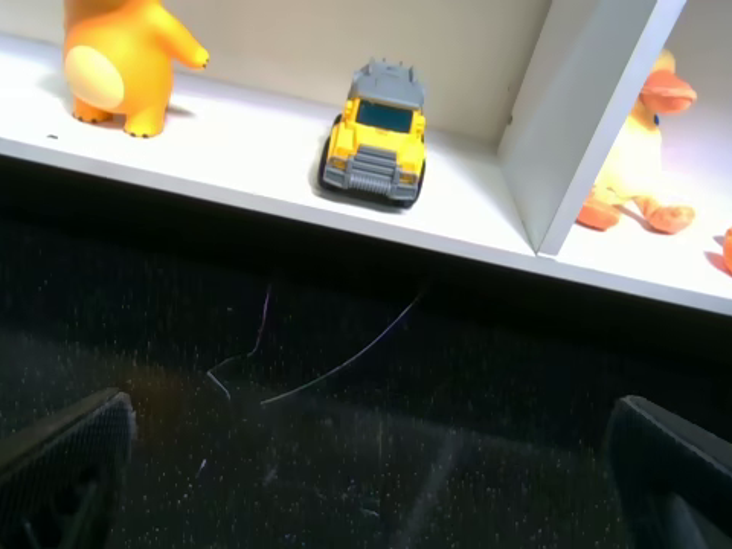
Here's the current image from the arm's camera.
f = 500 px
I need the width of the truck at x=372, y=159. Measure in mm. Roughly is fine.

53

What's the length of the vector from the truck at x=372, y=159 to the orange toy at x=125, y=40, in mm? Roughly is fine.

162

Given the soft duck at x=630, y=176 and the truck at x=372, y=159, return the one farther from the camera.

soft duck

